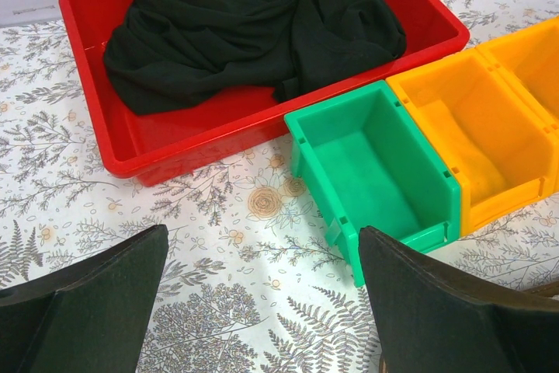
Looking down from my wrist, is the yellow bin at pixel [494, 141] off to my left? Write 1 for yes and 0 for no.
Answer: 0
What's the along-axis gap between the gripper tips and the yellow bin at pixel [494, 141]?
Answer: roughly 0.212 m
